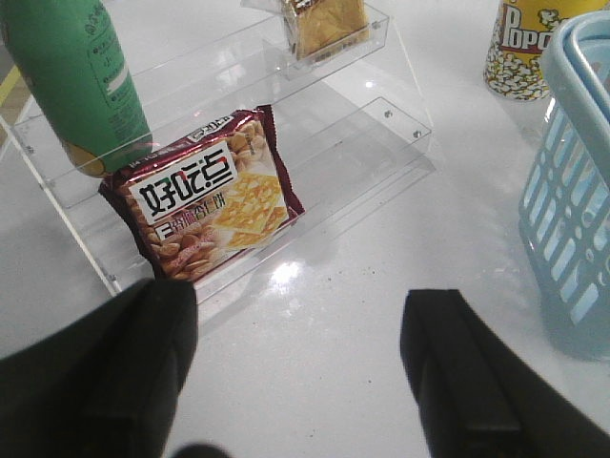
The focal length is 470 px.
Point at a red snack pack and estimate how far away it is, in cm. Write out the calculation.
Pixel: (211, 196)
Opposite edges: (134, 237), (280, 160)
Size in the image = sqrt((280 - 134)**2 + (237 - 160)**2) = 165 px
Physical size ~ 13.4 cm
Depth = focal length * physical size / size in the image = 470 * 13.4 / 165 = 38.2 cm
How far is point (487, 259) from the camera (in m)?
0.432
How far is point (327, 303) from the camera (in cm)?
40.6
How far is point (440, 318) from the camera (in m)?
0.098
